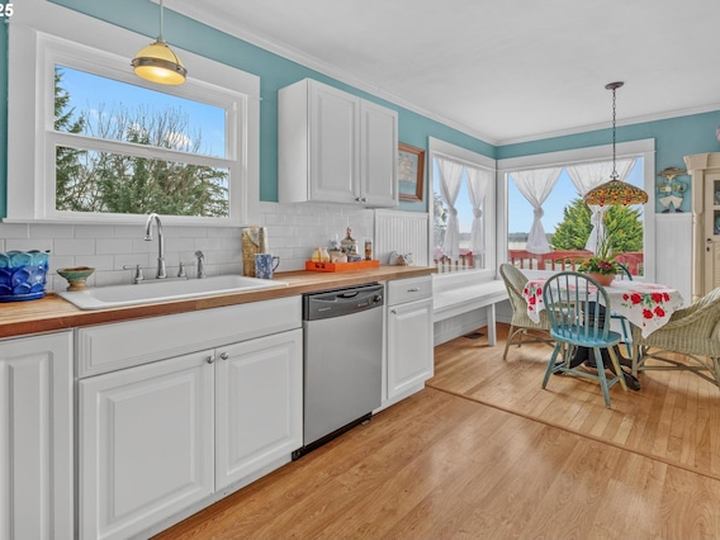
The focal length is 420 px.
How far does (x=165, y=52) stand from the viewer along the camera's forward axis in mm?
1768

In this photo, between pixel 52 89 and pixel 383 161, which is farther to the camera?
pixel 383 161

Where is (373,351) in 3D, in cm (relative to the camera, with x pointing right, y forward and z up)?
(8, 258, -51)

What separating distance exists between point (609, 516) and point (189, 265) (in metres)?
2.38

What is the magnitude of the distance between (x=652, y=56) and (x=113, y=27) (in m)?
3.46

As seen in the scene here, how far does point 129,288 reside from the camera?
6.75ft

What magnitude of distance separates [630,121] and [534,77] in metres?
1.85

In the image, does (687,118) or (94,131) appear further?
(687,118)

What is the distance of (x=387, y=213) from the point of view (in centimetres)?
378

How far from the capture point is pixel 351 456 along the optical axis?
7.36 ft

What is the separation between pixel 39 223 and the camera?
6.14 feet

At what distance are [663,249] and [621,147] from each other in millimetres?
1176

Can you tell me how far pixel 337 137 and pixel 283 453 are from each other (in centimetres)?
198

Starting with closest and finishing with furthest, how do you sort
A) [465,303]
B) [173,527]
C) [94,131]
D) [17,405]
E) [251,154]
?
[17,405] → [173,527] → [94,131] → [251,154] → [465,303]

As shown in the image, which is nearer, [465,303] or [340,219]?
[340,219]

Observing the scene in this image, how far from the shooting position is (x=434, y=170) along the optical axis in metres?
4.49

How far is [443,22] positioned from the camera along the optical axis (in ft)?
8.31

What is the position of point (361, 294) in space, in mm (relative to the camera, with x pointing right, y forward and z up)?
(12, 2465, -146)

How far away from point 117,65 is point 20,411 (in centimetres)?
170

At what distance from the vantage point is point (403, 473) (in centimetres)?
210

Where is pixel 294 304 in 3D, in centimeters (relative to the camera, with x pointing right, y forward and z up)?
(-33, 211, -18)

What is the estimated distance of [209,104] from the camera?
250 centimetres

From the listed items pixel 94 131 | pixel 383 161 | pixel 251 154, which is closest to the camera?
pixel 94 131
